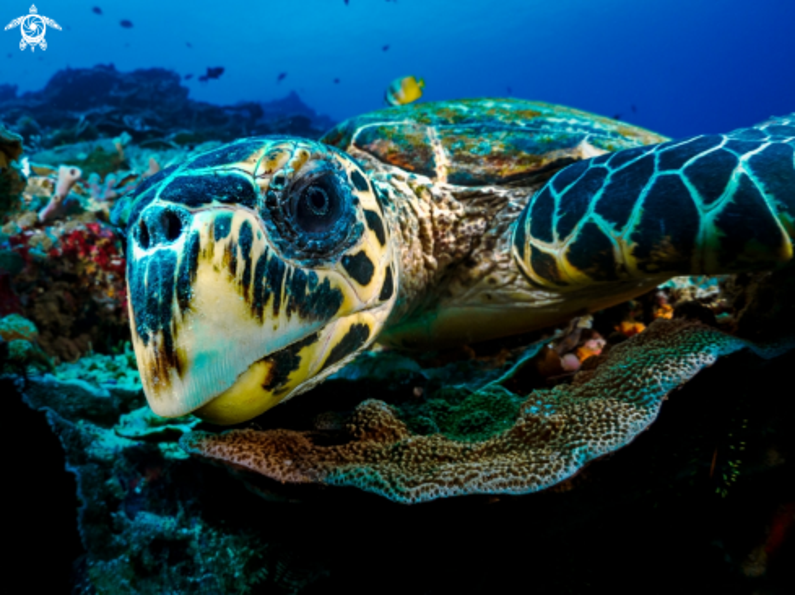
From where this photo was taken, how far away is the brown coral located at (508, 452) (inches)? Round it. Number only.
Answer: 14
